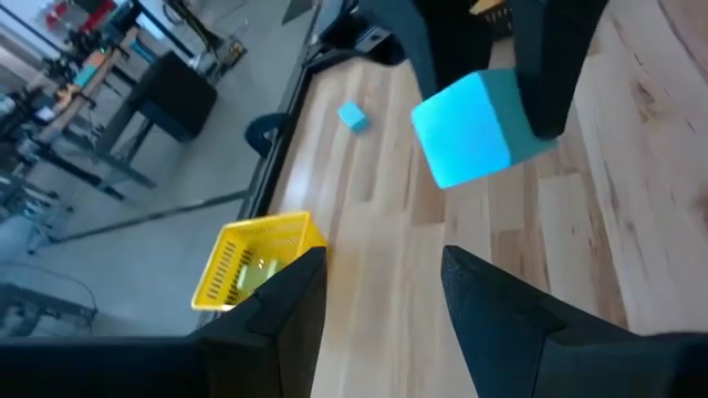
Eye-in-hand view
To pick up the teal cube located at x=478, y=138, how wide is it across?
a. 6.6 centimetres
b. 3.3 centimetres
b.
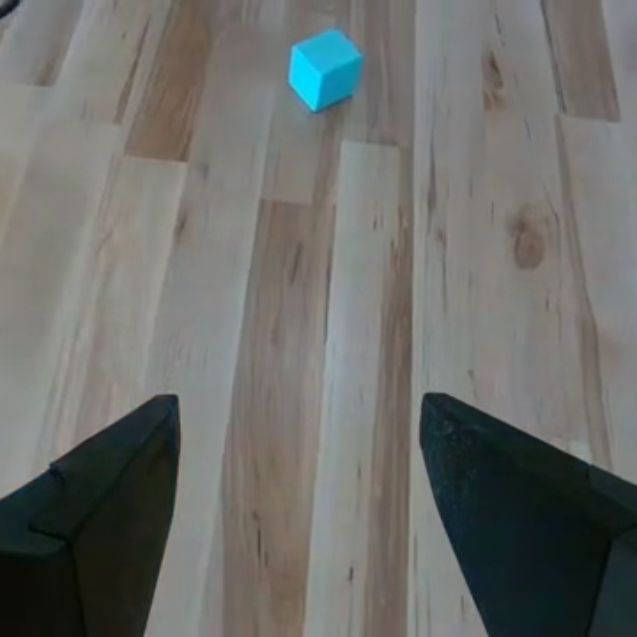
To pick up the block located at x=326, y=64, how wide is it across?
a. 1.2 centimetres
b. 4.5 centimetres
c. 2.3 centimetres
b.
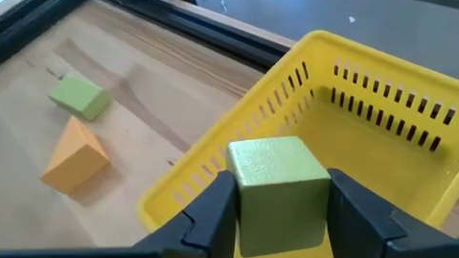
To pick up the green block located at x=283, y=176, how wide is it across?
a. 2.7 centimetres
b. 1.3 centimetres
a.
